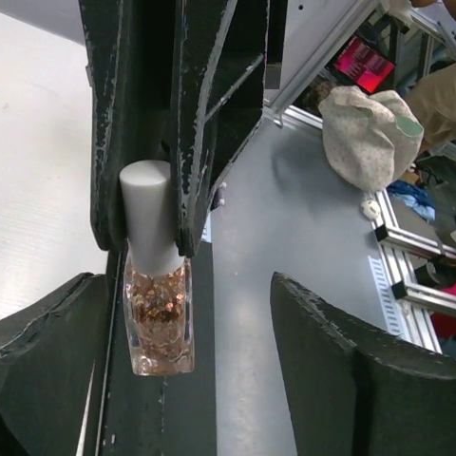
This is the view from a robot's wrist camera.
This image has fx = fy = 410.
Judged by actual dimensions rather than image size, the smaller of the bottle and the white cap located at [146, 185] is the white cap.
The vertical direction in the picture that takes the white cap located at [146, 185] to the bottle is down.
